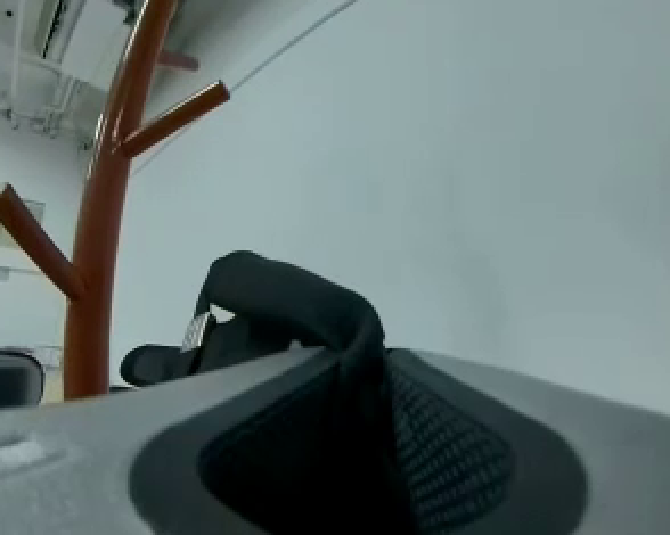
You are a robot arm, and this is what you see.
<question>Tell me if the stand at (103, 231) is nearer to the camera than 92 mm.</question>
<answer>no</answer>
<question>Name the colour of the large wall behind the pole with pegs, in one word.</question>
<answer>White</answer>
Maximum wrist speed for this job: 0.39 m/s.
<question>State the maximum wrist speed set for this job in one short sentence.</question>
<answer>The maximum wrist speed is 0.39 m/s.</answer>
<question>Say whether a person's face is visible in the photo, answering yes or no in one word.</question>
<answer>No</answer>
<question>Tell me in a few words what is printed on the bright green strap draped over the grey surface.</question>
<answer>The strap is black, not green.</answer>
